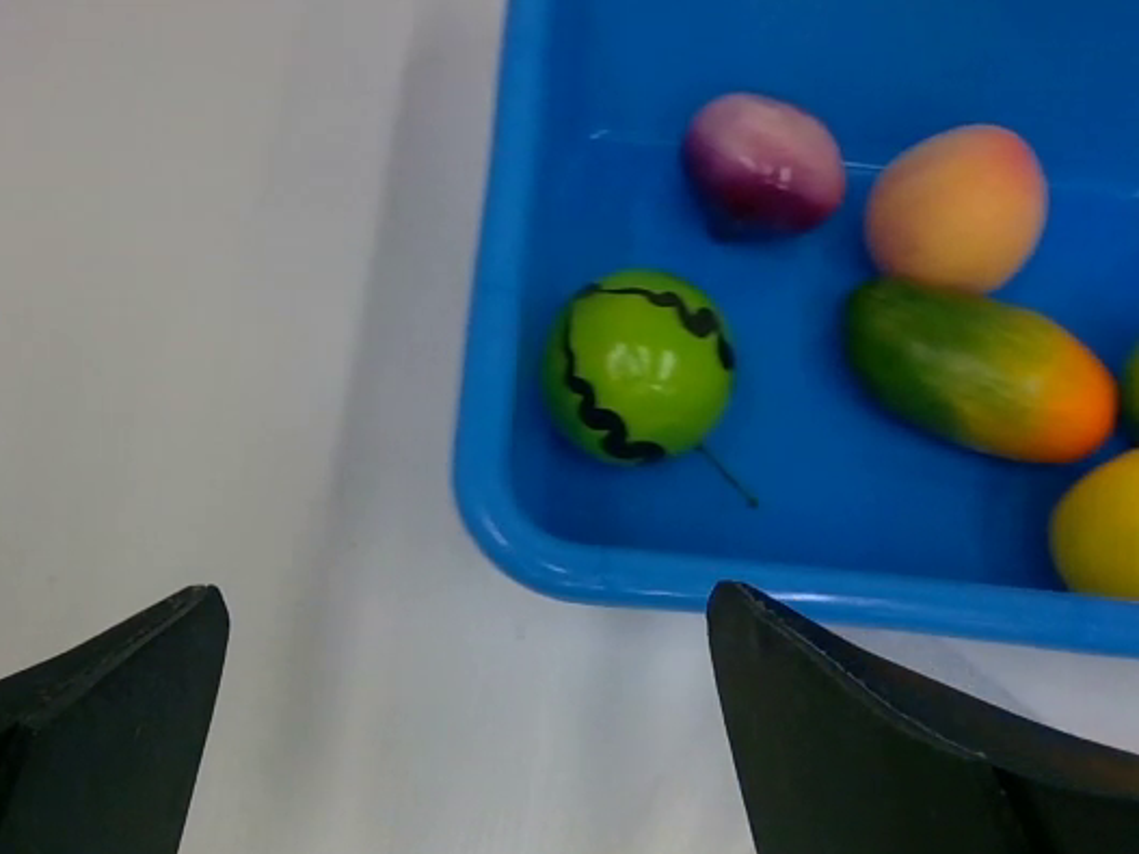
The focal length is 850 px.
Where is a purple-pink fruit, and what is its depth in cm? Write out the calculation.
Pixel: (761, 163)
Edge pixels: (734, 93), (793, 233)
Size in the image = √((793 − 734)² + (233 − 93)²) = 152 px
Real size ≈ 6.9 cm
Depth = focal length × real size ÷ size in the image = 850 × 6.9 ÷ 152 = 38.6 cm
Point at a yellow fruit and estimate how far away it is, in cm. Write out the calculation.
Pixel: (958, 206)
Edge pixels: (944, 287), (970, 127)
Size in the image = √((970 − 944)² + (287 − 127)²) = 162 px
Real size ≈ 7.0 cm
Depth = focal length × real size ÷ size in the image = 850 × 7.0 ÷ 162 = 36.7 cm
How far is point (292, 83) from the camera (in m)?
0.469
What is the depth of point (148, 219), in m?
0.440
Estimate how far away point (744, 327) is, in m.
0.421
